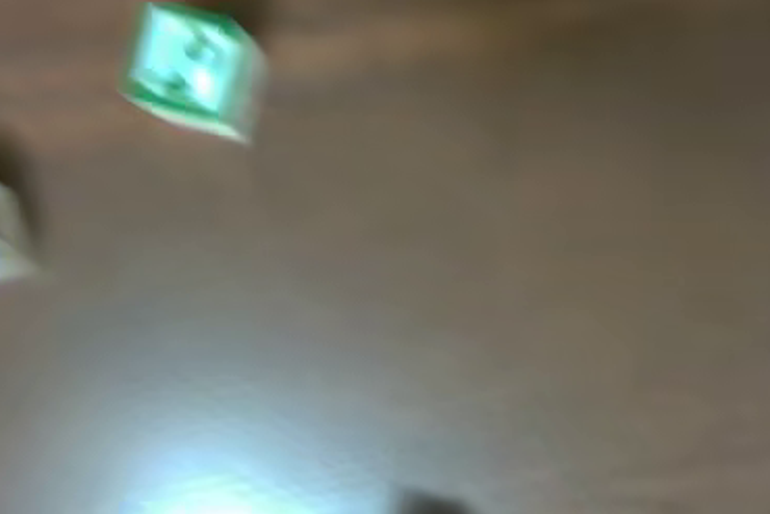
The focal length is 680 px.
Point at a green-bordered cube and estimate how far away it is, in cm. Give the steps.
Position in the image: (198, 61)
Edge pixels: (183, 122), (210, 13)
Size in the image = √((210 − 183)² + (122 − 13)²) = 112 px
True size ≈ 3.2 cm
Distance = focal length × true size / size in the image = 680 × 3.2 / 112 = 19.4 cm
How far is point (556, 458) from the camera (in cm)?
25.2
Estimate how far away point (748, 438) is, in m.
0.251
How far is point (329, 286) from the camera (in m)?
0.240
